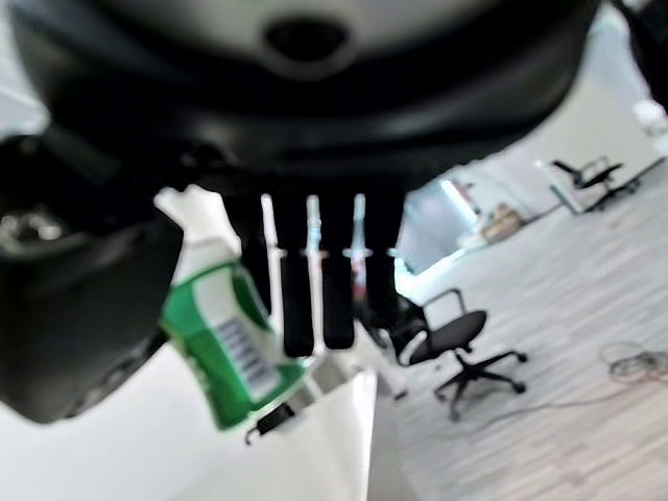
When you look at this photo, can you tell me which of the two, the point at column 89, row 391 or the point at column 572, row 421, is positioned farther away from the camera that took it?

the point at column 572, row 421

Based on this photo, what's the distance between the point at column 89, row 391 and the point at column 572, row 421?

approx. 68.3 inches

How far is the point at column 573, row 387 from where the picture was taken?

approx. 56.3 inches

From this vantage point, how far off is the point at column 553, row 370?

approx. 62.3 inches

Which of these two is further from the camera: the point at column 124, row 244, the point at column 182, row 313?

the point at column 182, row 313

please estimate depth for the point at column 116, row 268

approx. 2.4 inches

